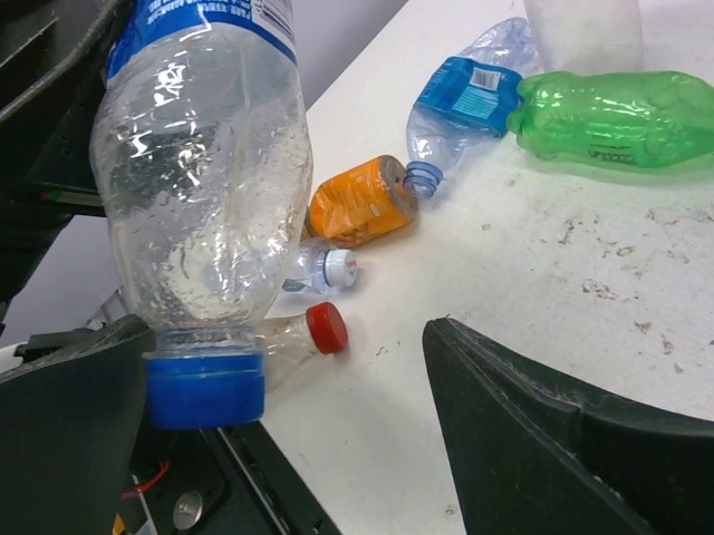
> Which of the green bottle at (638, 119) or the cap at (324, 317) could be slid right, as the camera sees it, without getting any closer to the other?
the green bottle
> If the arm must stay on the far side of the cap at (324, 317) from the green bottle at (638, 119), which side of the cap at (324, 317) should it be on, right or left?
left
